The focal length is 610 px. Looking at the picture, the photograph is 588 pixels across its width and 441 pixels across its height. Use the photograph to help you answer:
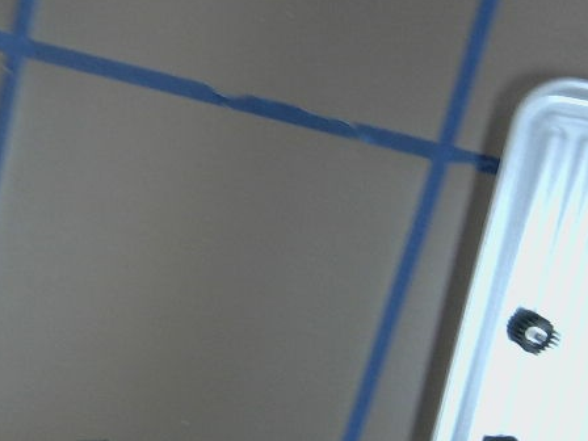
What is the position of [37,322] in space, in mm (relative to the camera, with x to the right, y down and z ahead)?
(-148, 59, 340)

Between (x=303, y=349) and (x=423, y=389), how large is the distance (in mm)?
75

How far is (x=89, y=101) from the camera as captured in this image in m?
0.323

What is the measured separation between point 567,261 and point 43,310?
0.987 ft

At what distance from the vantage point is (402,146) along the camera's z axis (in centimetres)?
34.0

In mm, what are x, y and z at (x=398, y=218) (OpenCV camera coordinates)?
(58, -1, 346)

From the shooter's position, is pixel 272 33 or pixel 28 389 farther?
pixel 28 389

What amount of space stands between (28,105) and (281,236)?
15.6 centimetres

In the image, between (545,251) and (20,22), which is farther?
(545,251)

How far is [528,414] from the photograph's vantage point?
14.54 inches

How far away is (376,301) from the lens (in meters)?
0.353

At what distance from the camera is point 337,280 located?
0.349 m

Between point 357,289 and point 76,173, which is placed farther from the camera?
point 357,289

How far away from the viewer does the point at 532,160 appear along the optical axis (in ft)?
1.132

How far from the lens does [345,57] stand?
32.9 centimetres

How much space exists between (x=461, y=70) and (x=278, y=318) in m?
0.170

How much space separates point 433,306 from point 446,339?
22 mm

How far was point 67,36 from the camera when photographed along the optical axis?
316 mm

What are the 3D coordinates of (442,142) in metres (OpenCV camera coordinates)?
(0.082, -0.043, 0.341)

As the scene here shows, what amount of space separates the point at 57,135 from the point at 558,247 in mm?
287

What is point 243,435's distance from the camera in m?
0.360
